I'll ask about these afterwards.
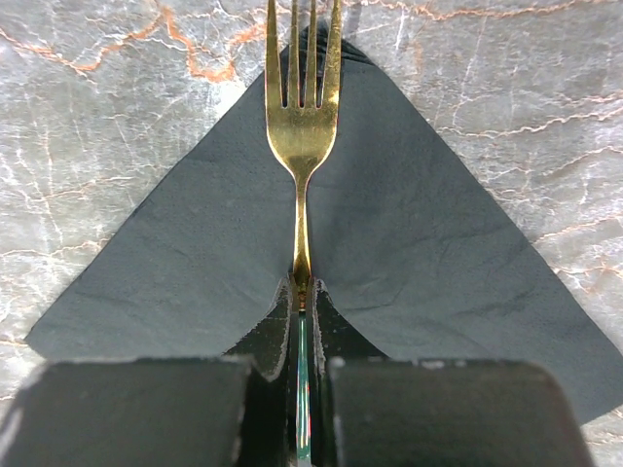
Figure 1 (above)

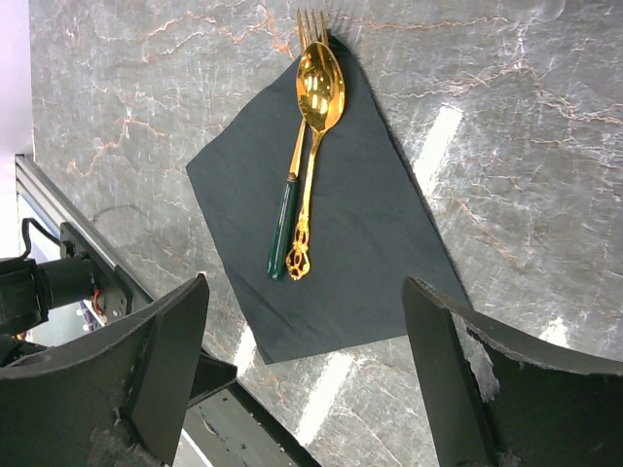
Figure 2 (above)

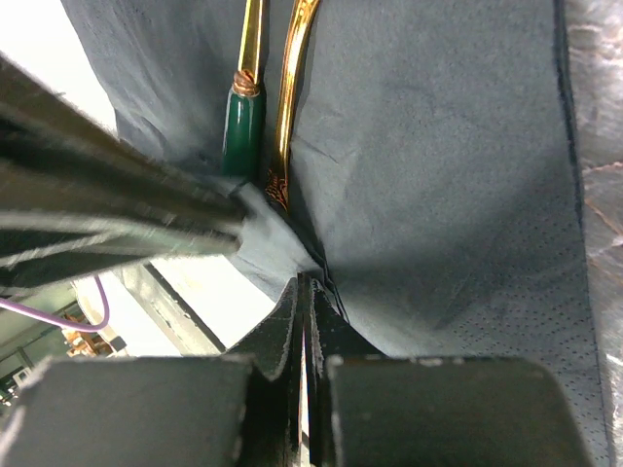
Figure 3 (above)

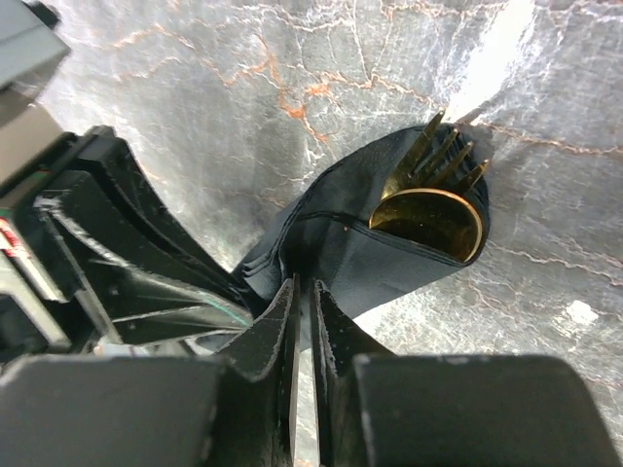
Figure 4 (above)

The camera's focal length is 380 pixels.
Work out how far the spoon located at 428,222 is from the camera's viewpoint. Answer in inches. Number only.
5.1

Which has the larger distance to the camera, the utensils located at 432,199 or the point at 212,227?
point at 212,227

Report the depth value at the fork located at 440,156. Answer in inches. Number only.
4.7

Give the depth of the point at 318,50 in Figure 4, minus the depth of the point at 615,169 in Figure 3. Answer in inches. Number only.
3.1

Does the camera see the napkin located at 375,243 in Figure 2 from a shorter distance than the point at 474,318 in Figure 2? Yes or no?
No.

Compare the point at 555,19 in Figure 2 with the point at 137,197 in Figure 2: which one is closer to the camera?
point at 555,19 in Figure 2

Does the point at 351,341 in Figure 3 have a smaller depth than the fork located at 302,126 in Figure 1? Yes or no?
Yes.

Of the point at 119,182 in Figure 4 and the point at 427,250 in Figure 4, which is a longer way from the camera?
point at 119,182 in Figure 4

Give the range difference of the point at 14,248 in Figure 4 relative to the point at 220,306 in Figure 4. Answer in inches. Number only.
-2.2

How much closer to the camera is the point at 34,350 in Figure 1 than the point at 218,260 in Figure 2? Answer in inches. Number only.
6.9

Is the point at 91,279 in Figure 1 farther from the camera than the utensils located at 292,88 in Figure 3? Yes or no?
Yes.

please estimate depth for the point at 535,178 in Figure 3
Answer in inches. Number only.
3.0

